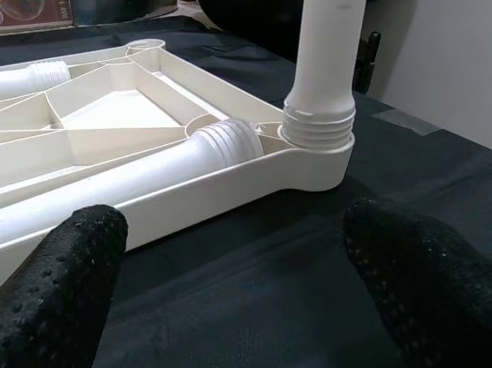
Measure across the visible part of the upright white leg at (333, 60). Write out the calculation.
Real size ~ 3.7 cm
Edges: (297, 57), (354, 63)
Size in the image = sqrt((354 - 297)**2 + (63 - 57)**2) = 57 px
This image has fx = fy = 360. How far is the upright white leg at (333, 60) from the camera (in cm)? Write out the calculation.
Depth = focal length * real size / size in the image = 360 * 3.7 / 57 = 23.4 cm
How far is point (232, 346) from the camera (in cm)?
16.6
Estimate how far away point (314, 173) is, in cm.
24.7
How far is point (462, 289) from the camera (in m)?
0.061
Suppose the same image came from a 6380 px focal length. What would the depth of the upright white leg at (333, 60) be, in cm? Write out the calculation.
Depth = focal length * real size / size in the image = 6380 * 3.7 / 57 = 414.1 cm
